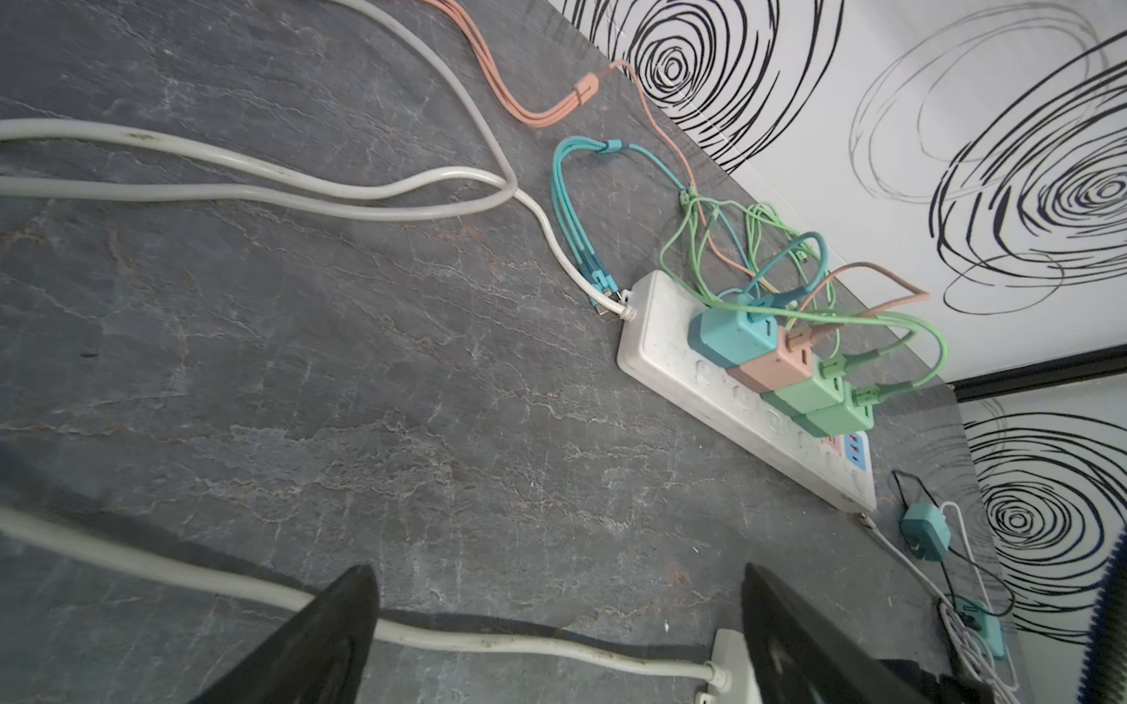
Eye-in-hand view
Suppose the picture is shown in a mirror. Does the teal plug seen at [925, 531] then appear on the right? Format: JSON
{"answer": "no"}
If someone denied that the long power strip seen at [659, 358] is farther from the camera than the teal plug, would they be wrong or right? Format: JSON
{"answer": "right"}
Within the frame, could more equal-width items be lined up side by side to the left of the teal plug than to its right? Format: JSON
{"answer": "yes"}
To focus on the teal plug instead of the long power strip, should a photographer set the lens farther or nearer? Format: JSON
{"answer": "farther"}
